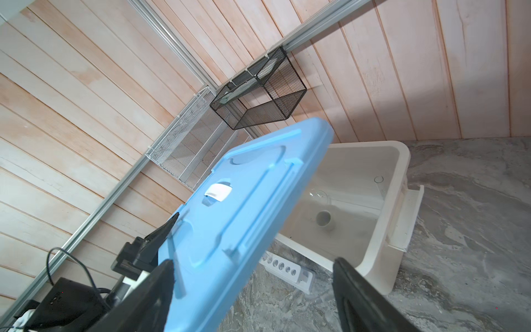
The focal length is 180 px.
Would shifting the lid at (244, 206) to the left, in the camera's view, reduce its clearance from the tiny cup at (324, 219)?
no
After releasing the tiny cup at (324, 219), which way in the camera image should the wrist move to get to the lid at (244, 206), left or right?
left
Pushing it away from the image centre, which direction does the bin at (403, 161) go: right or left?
right
